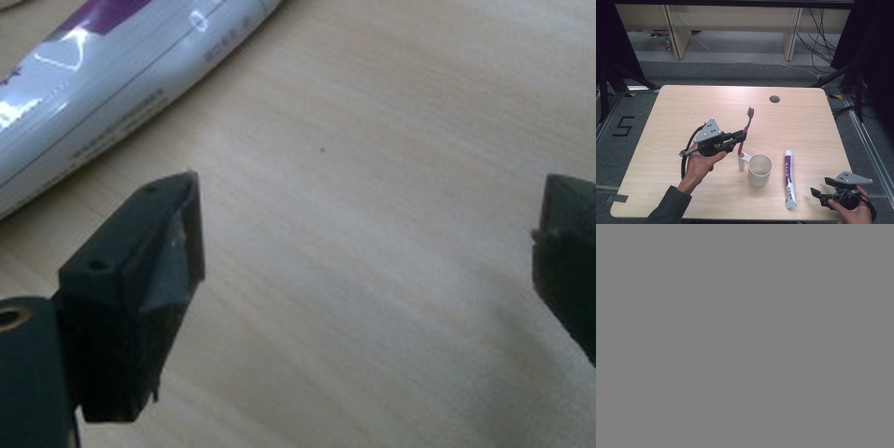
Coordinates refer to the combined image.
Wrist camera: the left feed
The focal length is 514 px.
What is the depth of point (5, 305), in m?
0.07
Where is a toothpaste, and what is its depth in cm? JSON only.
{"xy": [142, 52], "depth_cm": 13.9}
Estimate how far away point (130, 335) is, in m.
0.07
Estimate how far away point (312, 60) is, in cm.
16.3
